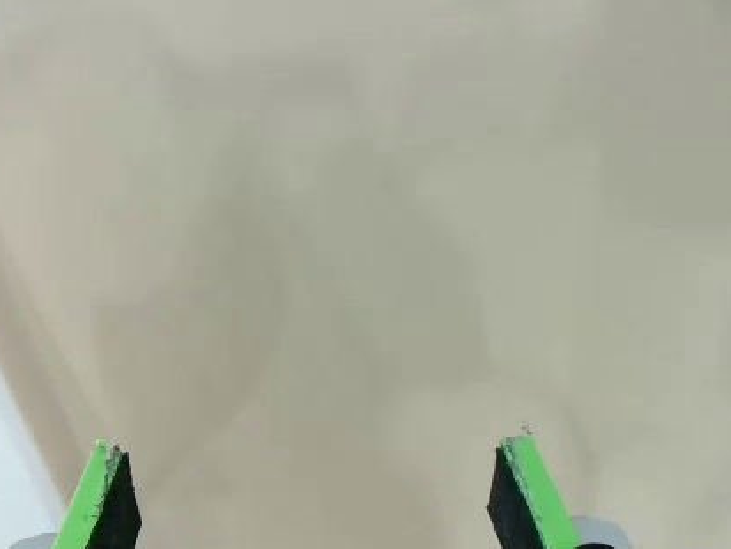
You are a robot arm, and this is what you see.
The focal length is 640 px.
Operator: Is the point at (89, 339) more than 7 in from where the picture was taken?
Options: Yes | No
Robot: Yes
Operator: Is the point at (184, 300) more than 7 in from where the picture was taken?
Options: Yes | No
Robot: Yes
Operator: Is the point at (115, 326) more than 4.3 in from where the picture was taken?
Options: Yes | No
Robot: Yes
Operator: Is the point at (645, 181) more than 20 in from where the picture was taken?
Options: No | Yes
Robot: No
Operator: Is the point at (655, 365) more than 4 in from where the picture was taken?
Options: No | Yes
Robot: Yes
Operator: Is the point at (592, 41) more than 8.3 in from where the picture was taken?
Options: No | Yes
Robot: Yes
